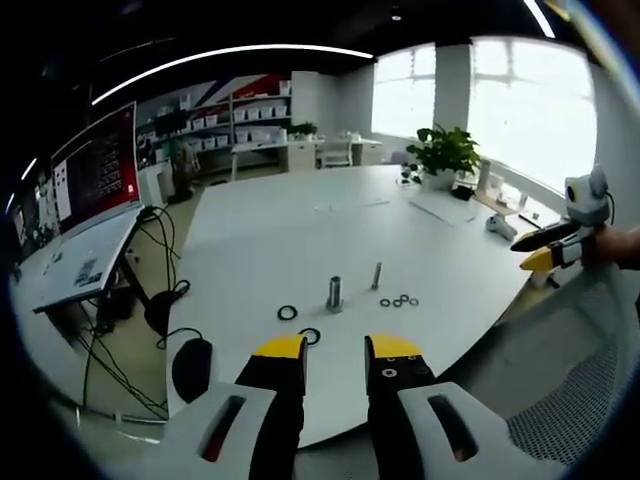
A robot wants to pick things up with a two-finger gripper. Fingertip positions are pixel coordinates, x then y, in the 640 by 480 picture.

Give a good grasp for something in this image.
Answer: [[319, 293], [348, 290]]

